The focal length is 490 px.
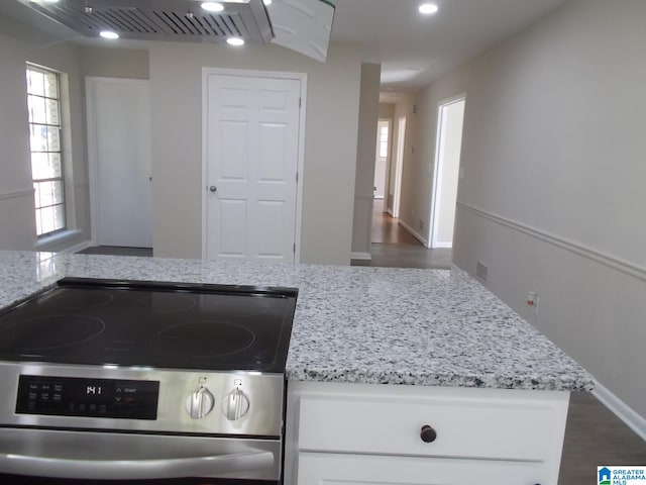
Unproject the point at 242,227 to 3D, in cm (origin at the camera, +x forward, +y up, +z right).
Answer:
(484, 14, -79)

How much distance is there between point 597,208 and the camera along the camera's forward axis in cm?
279

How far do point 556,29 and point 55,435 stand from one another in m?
3.69

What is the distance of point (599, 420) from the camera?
8.30 feet

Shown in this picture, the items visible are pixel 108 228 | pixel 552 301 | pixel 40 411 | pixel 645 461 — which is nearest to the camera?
pixel 40 411

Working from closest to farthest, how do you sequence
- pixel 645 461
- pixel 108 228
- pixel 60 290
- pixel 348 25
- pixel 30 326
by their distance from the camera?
pixel 30 326 → pixel 60 290 → pixel 645 461 → pixel 348 25 → pixel 108 228

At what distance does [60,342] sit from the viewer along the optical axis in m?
1.10

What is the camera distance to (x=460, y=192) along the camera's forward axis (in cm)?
550

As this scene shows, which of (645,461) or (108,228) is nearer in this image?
(645,461)

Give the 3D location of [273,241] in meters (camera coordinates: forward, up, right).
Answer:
(4.86, 0.01, -0.50)

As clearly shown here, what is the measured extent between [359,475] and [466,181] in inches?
181

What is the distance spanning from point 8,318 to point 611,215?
2.77 meters

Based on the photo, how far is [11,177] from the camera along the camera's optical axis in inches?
172

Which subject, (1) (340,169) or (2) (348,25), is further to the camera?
(1) (340,169)

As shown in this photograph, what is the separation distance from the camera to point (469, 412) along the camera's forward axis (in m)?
1.03

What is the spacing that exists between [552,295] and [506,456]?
2528 millimetres

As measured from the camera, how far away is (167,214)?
15.7 feet

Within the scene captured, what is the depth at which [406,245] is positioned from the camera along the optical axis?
281 inches

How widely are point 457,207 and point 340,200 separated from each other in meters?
1.57

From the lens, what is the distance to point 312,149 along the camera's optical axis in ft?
15.4

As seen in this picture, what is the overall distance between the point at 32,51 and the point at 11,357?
4.60 m

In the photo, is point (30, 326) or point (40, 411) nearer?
point (40, 411)

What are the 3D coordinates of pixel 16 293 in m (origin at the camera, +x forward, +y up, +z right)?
(1.37, -0.14, -0.86)
